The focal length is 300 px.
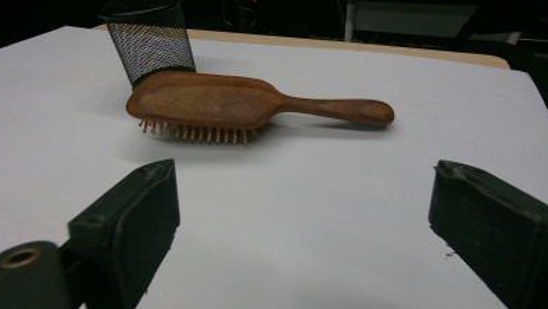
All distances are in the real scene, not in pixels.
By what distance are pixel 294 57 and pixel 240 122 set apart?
211 millimetres

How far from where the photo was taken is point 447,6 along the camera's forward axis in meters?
1.42

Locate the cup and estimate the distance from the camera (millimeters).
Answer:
[150, 36], 310 millimeters

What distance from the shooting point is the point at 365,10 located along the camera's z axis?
1.56 m

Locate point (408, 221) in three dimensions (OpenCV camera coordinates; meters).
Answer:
(0.091, 0.045, 0.202)

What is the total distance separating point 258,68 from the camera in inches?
15.88

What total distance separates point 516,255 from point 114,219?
8.7cm

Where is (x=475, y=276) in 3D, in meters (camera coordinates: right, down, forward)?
(0.115, 0.070, 0.169)

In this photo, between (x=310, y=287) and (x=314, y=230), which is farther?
(x=314, y=230)

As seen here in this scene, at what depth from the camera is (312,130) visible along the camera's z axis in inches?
11.34

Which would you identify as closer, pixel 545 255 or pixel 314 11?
pixel 545 255

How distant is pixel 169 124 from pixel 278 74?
6.77 inches

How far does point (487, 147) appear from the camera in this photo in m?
0.25

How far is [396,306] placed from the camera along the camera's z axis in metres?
0.16

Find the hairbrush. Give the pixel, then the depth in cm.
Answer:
(247, 106), 25.7 cm

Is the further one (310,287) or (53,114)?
(53,114)

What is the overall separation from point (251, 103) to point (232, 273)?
0.458 ft

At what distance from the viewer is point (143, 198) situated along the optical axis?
0.07 m

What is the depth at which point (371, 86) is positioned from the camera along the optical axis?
34.5 cm
